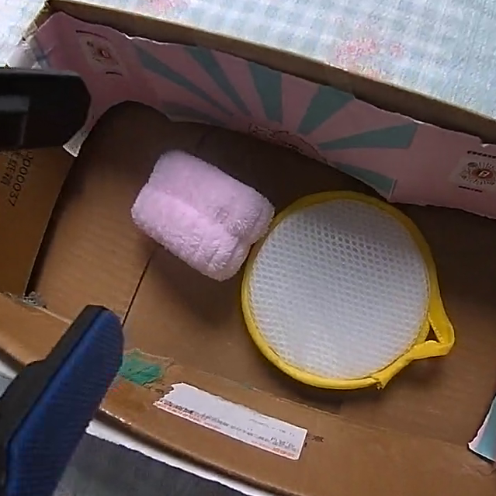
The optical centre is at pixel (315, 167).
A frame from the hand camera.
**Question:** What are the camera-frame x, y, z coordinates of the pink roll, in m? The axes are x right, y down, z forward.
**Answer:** (-0.066, 0.014, 0.240)

